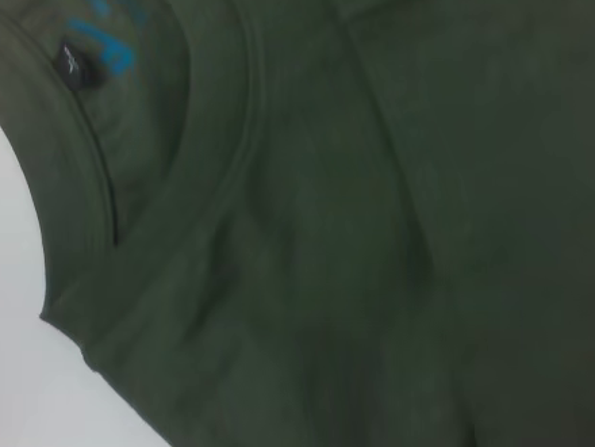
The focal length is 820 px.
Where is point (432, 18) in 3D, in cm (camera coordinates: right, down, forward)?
(4.4, -6.7, 26.9)

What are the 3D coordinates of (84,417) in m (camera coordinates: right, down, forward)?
(-0.067, 0.061, 0.258)

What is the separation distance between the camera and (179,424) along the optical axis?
0.247 metres

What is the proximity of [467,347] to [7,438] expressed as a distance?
0.148 metres

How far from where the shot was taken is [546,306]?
235 mm

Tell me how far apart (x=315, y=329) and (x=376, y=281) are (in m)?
0.024

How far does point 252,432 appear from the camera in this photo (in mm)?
243

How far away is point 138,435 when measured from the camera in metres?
0.251

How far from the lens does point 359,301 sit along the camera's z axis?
24.6 centimetres

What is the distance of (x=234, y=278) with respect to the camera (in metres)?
0.257

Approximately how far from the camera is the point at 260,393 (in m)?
0.246

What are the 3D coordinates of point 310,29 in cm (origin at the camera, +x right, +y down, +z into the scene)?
(0.4, -6.5, 27.8)

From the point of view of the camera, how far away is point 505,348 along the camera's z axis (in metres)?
0.234

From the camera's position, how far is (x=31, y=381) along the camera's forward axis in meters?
0.266
